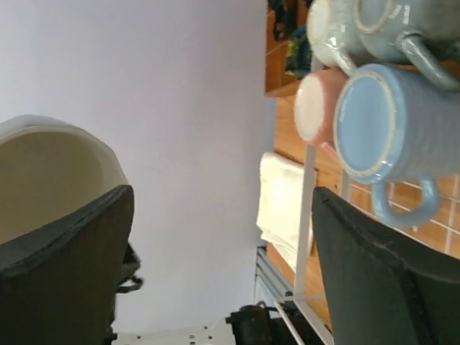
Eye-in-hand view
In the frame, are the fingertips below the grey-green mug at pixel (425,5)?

Yes.

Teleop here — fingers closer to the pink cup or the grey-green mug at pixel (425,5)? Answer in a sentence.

The grey-green mug sits closer.

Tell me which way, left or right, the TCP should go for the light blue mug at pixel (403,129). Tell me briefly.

Right, no doubt.

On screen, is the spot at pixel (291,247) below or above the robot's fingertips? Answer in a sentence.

The spot at pixel (291,247) appears below the robot's fingertips in the frame.

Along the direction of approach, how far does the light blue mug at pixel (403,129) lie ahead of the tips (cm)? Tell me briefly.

11.0cm.

